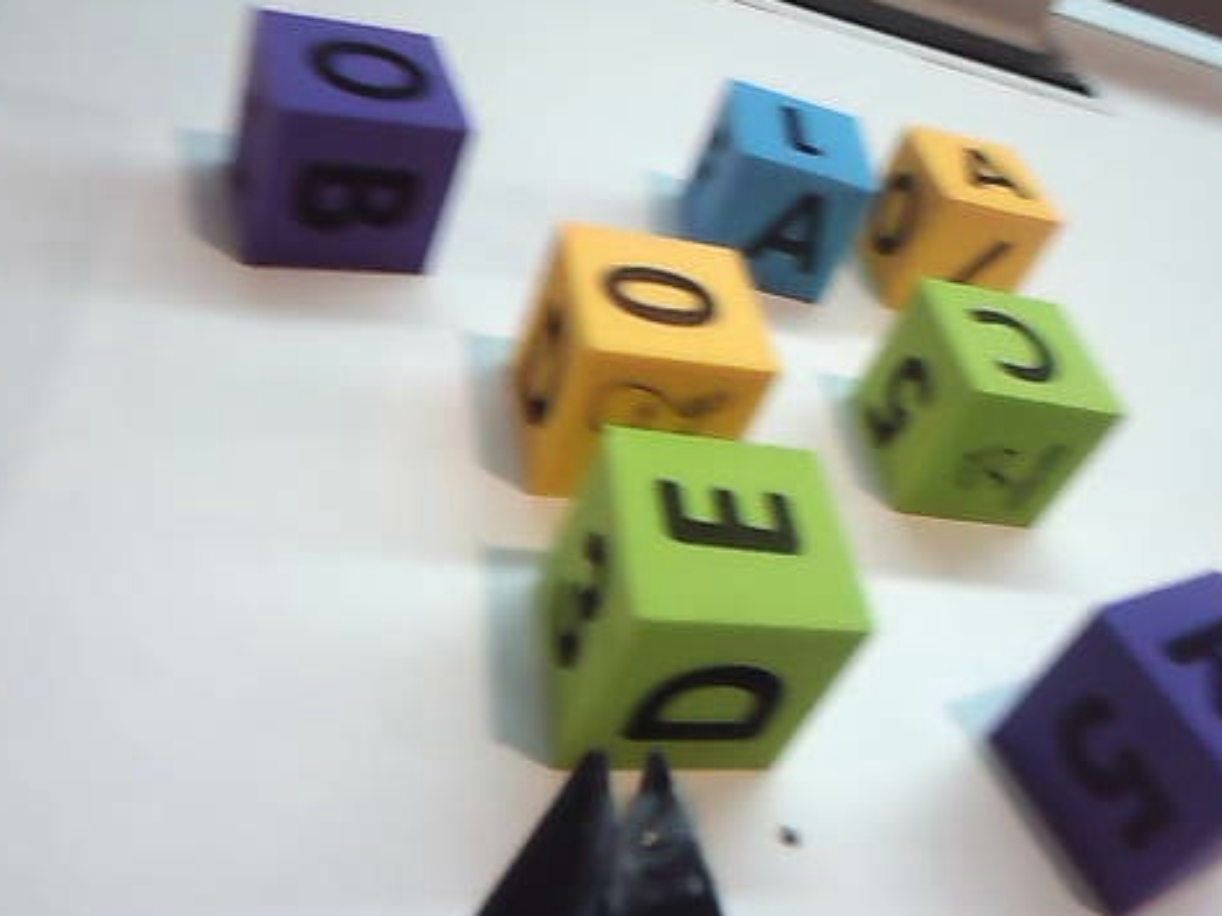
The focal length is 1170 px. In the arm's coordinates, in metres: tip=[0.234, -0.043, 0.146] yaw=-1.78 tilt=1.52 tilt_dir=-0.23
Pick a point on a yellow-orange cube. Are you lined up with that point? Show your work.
Yellow-orange cube: at (647, 325)
Where the gripper would land if it went straight down: below the picture
Error right in the picture ~ 0.009 m
Error up in the picture ~ 0.177 m
Picture right, in the arm's axes = (cos(yaw), sin(yaw)) = (cos(-1.78), sin(-1.78)) = (-0.208, -0.978)
Picture up, in the arm's axes = (-sin(yaw), cos(yaw)) = (0.978, -0.208)
Move = error right * picture right + error up * picture up = 0.009 * (-0.208, -0.978) + 0.177 * (0.978, -0.208) = (0.171, -0.046) m
Goal = tip + move = (0.234, -0.043) + (0.171, -0.046) = (0.405, -0.089) m
Distance to move = sqrt(0.171**2 + (-0.046)**2) = 0.177 m
Lined up (within 0.02 m)? 0.177 >= 0.02, so no
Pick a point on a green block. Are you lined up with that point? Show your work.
Green block: at (704, 611)
Where the gripper would land if it went straight down: below the picture
Error right in the picture ~ 0.028 m
Error up in the picture ~ 0.096 m
Picture right, in the arm's axes = (cos(yaw), sin(yaw)) = (cos(-1.78), sin(-1.78)) = (-0.208, -0.978)
Picture up, in the arm's axes = (-sin(yaw), cos(yaw)) = (0.978, -0.208)
Move = error right * picture right + error up * picture up = 0.028 * (-0.208, -0.978) + 0.096 * (0.978, -0.208) = (0.088, -0.047) m
Goal = tip + move = (0.234, -0.043) + (0.088, -0.047) = (0.322, -0.090) m
Distance to move = sqrt(0.088**2 + (-0.047)**2) = 0.100 m
Lined up (within 0.02 m)? 0.100 >= 0.02, so no
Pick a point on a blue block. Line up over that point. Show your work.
Blue block: at (779, 193)
Where the gripper would land if it went straight down: below the picture
Error right in the picture ~ 0.046 m
Error up in the picture ~ 0.287 m
Picture right, in the arm's axes = (cos(yaw), sin(yaw)) = (cos(-1.78), sin(-1.78)) = (-0.208, -0.978)
Picture up, in the arm's axes = (-sin(yaw), cos(yaw)) = (0.978, -0.208)
Move = error right * picture right + error up * picture up = 0.046 * (-0.208, -0.978) + 0.287 * (0.978, -0.208) = (0.271, -0.105) m
Goal = tip + move = (0.234, -0.043) + (0.271, -0.105) = (0.505, -0.148) m
Distance to move = sqrt(0.271**2 + (-0.105)**2) = 0.291 m
Lined up before moving (within 0.02 m)? 0.291 >= 0.02, so no
